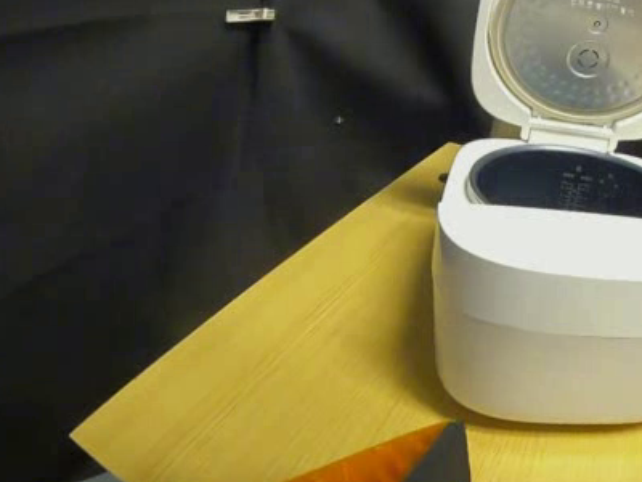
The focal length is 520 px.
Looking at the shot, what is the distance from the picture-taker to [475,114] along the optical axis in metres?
0.858

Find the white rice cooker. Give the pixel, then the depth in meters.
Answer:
[588, 296], 0.250 meters

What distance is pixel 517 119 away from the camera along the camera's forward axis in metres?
0.480

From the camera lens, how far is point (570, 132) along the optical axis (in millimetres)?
466

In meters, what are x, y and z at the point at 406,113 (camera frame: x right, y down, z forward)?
(0.151, -0.266, 0.920)

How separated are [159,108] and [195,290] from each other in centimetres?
41.5

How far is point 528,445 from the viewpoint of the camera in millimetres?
325

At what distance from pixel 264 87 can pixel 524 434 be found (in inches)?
33.51

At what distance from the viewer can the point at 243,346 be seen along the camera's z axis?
0.453 meters

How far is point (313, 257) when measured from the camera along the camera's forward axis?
0.582 metres

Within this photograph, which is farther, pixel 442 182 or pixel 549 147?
pixel 442 182

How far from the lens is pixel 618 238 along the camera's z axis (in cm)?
25.9

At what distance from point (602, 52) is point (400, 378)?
39.1 centimetres

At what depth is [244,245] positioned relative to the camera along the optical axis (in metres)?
1.115

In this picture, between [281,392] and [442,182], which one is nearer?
[281,392]

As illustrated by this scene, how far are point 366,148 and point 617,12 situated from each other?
64.3cm

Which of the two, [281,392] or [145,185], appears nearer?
[281,392]

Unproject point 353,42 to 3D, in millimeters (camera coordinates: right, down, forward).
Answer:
(35, -403, 887)
